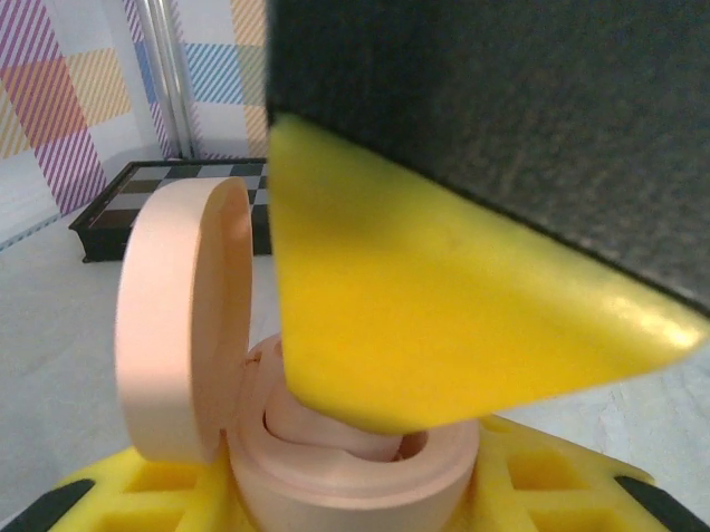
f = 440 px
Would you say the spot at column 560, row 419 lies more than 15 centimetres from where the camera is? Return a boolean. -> true
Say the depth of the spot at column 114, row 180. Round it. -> roughly 52 centimetres
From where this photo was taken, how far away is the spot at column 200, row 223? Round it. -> roughly 5 centimetres
